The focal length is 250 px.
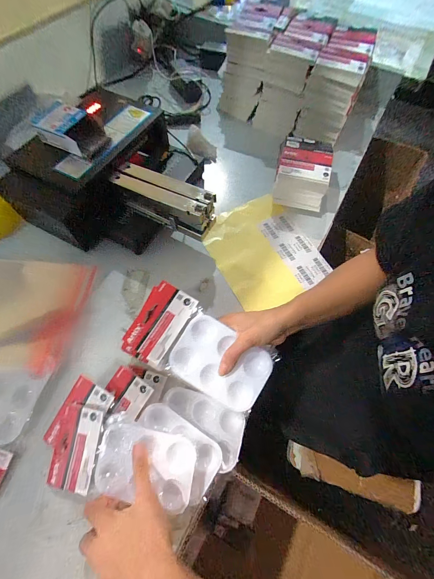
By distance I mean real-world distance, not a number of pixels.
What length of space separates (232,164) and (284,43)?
0.268 meters

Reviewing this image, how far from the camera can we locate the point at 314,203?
51.8 cm

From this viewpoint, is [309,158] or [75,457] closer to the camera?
[75,457]

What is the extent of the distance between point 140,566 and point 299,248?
495mm

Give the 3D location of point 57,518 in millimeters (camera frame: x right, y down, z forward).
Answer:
(-203, 292, 317)

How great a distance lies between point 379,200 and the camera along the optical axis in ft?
2.562

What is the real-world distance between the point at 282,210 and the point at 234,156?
8.03 inches

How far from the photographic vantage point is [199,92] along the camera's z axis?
27.33 inches

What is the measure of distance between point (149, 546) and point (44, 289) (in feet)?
1.365

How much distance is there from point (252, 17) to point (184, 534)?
3.350 ft

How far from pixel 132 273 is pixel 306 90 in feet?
1.802

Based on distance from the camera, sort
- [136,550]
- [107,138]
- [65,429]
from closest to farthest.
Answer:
[136,550] → [65,429] → [107,138]

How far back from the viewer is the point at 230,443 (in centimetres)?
34.2

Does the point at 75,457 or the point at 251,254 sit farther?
the point at 251,254

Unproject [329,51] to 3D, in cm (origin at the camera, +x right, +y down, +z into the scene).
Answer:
(24.7, -52.1, 54.3)

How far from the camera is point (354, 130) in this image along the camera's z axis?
2.376ft

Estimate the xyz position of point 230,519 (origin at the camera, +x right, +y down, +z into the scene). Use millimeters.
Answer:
(39, 660, 713)

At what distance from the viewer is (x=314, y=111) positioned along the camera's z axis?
1.883ft

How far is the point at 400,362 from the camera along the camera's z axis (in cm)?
26.7

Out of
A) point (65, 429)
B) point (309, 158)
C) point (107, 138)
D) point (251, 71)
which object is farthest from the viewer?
point (251, 71)

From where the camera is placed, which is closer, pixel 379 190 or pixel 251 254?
pixel 251 254

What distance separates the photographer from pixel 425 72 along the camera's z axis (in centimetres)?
65.8

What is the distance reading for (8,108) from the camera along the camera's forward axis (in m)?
0.548
